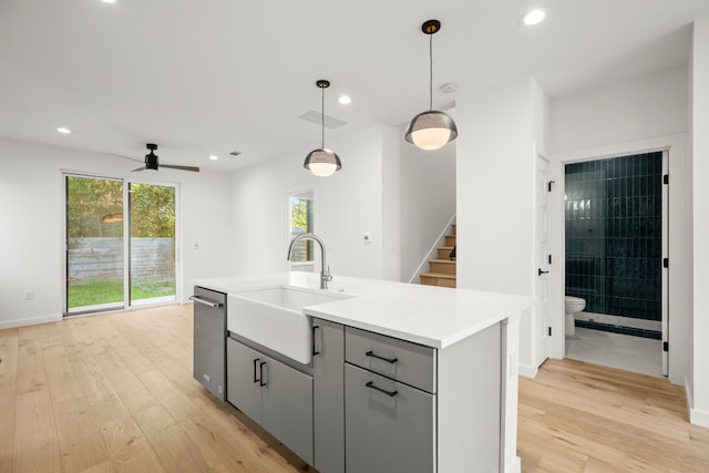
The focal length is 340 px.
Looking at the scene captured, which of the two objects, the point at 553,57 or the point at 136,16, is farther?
the point at 553,57

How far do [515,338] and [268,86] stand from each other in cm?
296

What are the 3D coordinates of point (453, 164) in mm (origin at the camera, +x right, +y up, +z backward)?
(1612, 1171, -5574)

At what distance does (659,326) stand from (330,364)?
529 centimetres

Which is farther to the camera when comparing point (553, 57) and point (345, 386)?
point (553, 57)

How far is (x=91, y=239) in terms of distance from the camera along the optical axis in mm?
5594

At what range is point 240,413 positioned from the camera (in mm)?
2436

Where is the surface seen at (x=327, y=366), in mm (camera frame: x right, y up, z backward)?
(-125, -599, -1583)

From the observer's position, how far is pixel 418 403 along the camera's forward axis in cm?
125

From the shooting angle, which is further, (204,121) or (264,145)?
(264,145)

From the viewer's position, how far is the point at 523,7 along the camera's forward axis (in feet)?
7.00

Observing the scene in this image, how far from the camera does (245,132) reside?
468 cm

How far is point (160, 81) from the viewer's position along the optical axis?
10.2ft

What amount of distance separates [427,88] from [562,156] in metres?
1.56

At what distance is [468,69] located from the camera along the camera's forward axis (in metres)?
2.90

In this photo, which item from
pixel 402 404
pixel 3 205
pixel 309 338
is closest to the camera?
pixel 402 404

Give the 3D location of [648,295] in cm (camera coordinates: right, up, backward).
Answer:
(413, -82, -482)

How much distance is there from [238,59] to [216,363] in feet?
7.73

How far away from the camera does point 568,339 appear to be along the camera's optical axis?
4.37 meters

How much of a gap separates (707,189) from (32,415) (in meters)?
4.88

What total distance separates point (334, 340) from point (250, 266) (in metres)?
5.50

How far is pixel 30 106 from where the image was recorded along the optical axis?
3641 millimetres

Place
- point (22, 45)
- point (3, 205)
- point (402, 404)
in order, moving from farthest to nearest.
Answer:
point (3, 205), point (22, 45), point (402, 404)
